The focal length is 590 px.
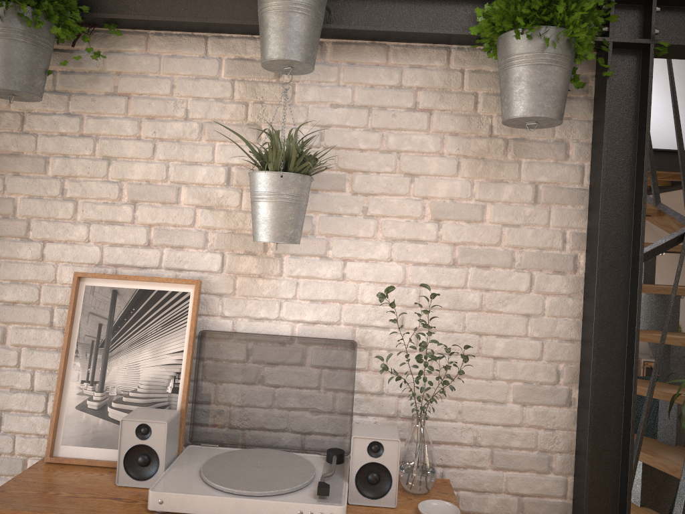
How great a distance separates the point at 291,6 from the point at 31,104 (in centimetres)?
97

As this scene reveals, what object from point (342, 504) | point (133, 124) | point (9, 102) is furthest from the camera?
point (133, 124)

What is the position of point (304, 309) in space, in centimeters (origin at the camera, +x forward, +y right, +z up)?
(193, -12, -25)

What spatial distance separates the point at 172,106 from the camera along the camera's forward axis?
77.1 inches

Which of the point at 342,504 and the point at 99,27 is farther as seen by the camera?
the point at 99,27

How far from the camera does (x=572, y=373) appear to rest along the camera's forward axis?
1888mm

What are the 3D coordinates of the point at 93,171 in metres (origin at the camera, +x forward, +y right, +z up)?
(1.97, -0.82, 0.20)

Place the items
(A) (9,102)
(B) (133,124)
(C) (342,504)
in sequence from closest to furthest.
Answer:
(C) (342,504) → (A) (9,102) → (B) (133,124)

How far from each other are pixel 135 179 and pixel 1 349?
2.36 feet

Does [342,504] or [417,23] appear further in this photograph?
[417,23]

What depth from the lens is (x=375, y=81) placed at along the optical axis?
194cm

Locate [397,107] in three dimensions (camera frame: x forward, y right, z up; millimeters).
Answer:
(1931, 180, 405)

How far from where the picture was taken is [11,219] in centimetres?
197

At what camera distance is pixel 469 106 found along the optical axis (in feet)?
6.31

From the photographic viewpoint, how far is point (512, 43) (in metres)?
1.68

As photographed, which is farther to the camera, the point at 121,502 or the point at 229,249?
the point at 229,249

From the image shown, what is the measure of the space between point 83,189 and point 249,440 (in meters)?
0.98

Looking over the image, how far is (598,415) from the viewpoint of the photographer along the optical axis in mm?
1844

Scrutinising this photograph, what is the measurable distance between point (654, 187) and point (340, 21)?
8.93 ft

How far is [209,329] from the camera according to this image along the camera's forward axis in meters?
1.94

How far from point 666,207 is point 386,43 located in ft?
8.50

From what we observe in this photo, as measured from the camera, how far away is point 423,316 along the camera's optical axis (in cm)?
191

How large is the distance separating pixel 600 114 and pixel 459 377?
94 cm
